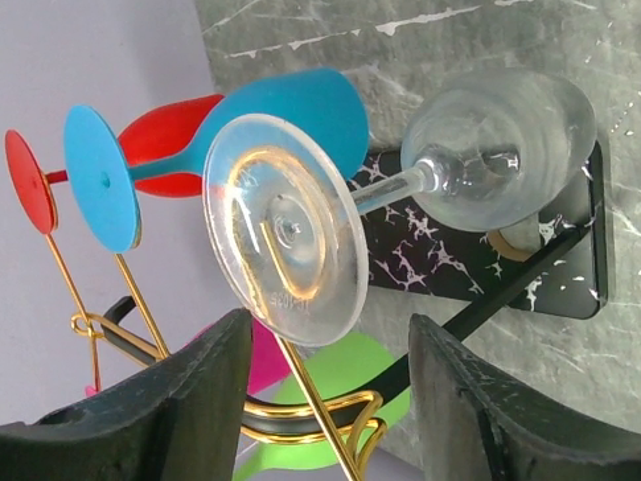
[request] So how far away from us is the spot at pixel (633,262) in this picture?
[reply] approximately 360 mm
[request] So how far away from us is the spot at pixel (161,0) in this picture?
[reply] approximately 600 mm
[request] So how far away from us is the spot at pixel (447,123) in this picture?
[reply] approximately 204 mm
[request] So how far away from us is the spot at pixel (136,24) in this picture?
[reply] approximately 585 mm
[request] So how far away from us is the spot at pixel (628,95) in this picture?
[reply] approximately 328 mm
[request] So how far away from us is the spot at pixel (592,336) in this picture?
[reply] approximately 401 mm
